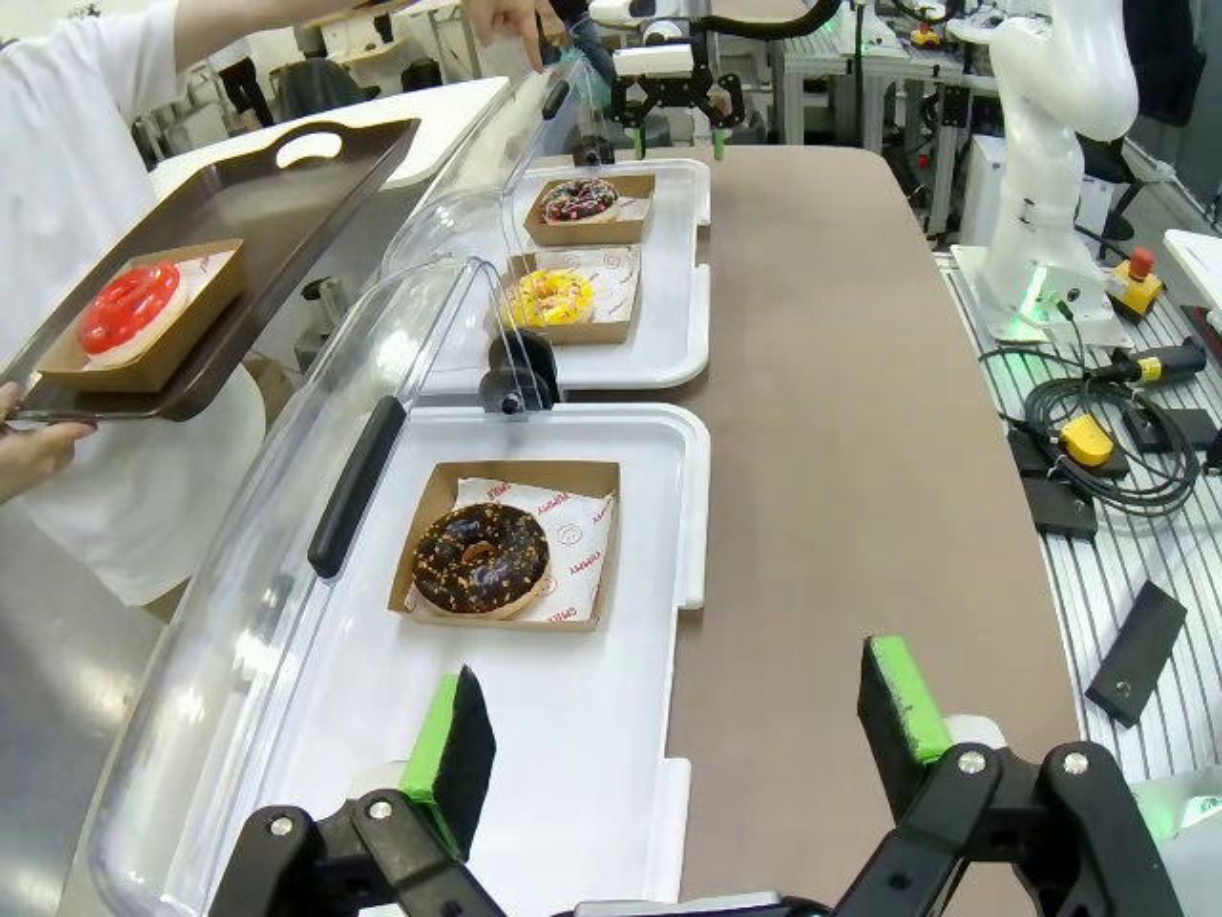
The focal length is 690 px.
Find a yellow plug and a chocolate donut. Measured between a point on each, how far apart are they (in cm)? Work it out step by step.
Yellow plug: pixel (1083, 438), depth ≈ 63.3 cm
Chocolate donut: pixel (482, 558), depth ≈ 45.1 cm
Offset across the image ≈ 61.2 cm
Depth offset = 63.3 − 45.1 = 18.2 cm
Total distance = √(offset across the image² + depth offset²) = √(61.2² + 18.2²) = 63.8 cm
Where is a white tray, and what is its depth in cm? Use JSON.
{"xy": [583, 822], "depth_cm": 35.2}
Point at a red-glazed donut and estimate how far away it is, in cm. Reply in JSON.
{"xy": [121, 319], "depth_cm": 35.5}
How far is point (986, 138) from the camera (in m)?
1.937
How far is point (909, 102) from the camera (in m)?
2.427
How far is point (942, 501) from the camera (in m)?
0.477
